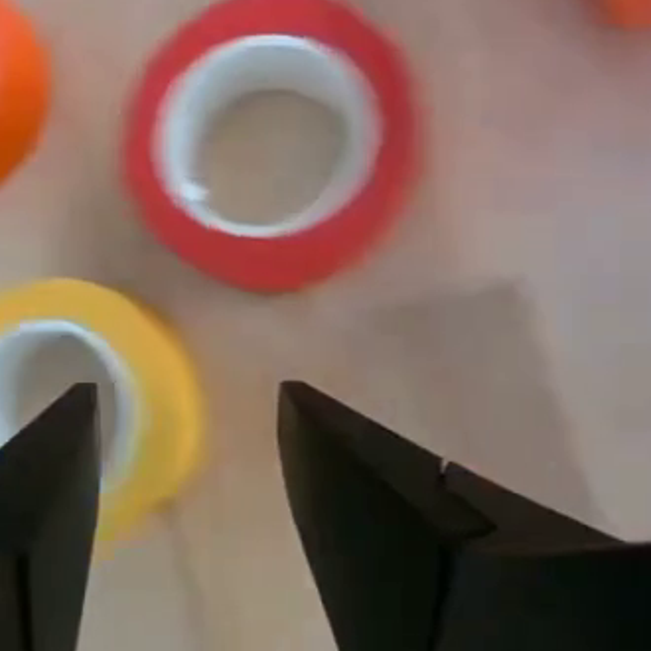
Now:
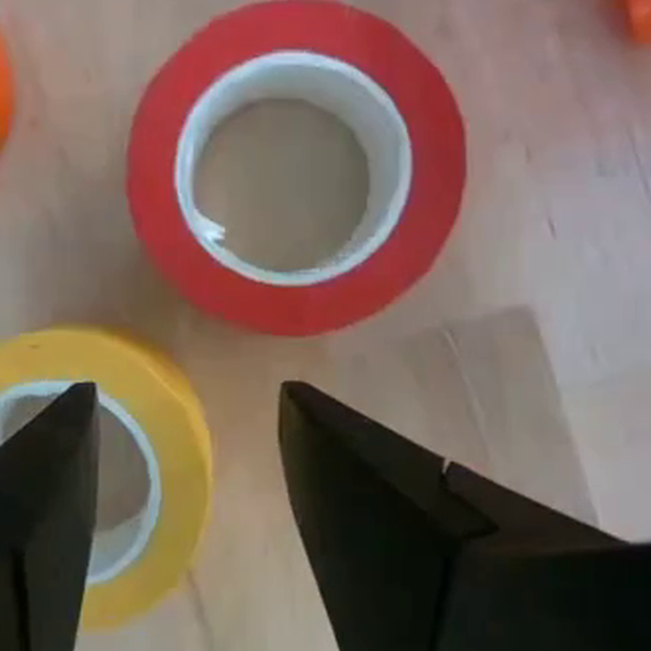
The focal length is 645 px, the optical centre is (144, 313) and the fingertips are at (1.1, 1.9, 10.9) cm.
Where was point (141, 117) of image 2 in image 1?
[136, 95]
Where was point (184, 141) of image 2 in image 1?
[173, 115]
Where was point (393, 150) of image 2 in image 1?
[356, 119]
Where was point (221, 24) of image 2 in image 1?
[202, 15]
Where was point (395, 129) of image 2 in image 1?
[356, 98]
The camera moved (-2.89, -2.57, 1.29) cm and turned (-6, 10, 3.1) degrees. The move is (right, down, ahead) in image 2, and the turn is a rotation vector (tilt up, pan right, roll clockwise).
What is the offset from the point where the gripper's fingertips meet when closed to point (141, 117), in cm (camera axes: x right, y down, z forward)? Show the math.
In image 1: (136, 95)
Lens distortion: small
Without the rotation = (136, 95) rotated by (6, -10, -3.1) degrees = (5, 15)
Parallax in x = 5 − 141 = -136 px
Pixels from centre = 5 − 144 = -139 px
Depth = (focal length × move right − pixels from centre × move ahead) / parallax = (645 × (-2.89) − (-139) × 1.29) / (-136) = (-1864.05 − (-179.31)) / (-136) = -1684.74 / (-136) = 12.4 cm
Right of the camera = (x − centre x) × depth / focal length = (141 − 144) × 12.4 / 645 = -0.1 cm
Down from the camera = (y − centre y) × depth / focal length = (117 − 313) × 12.4 / 645 = -3.8 cm
From the fingertips = (right, down, depth) − fingertips = (-0.1, -3.8, 12.4) − (1.1, 1.9, 10.9) = (-1.2, -5.7, 1.5) cm
Is that point where the fingertips would close? no
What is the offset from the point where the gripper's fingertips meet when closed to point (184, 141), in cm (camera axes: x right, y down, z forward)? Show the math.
In image 1: (173, 115)
Lens distortion: small
Without the rotation = (173, 115) rotated by (6, -10, -3.1) degrees = (46, 38)
Parallax in x = 46 − 184 = -138 px
Pixels from centre = 46 − 144 = -98 px
Depth = (focal length × move right − pixels from centre × move ahead) / parallax = (645 × (-2.89) − (-98) × 1.29) / (-138) = (-1864.05 − (-126.42)) / (-138) = -1737.63 / (-138) = 12.6 cm
Right of the camera = (x − centre x) × depth / focal length = (184 − 144) × 12.6 / 645 = 0.8 cm
Down from the camera = (y − centre y) × depth / focal length = (141 − 313) × 12.6 / 645 = -3.4 cm
From the fingertips = (right, down, depth) − fingertips = (0.8, -3.4, 12.6) − (1.1, 1.9, 10.9) = (-0.3, -5.3, 1.7) cm
Is that point where the fingertips would close? no
